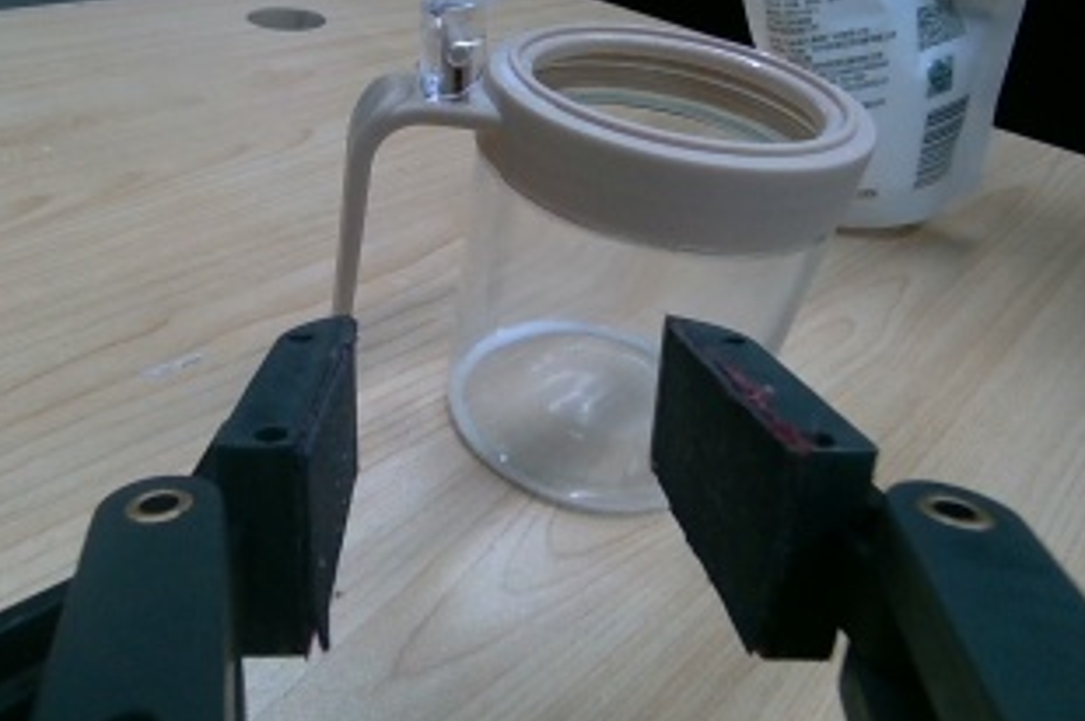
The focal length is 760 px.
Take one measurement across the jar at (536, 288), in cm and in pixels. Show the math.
Real size ~ 11.2 cm
Opposite edges: (463, 436), (666, 29)
Size in pixels = sqrt((666 - 463)**2 + (436 - 29)**2) = 455 px
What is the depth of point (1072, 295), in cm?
29.0
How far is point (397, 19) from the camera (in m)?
0.499
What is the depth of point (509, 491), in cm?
18.7
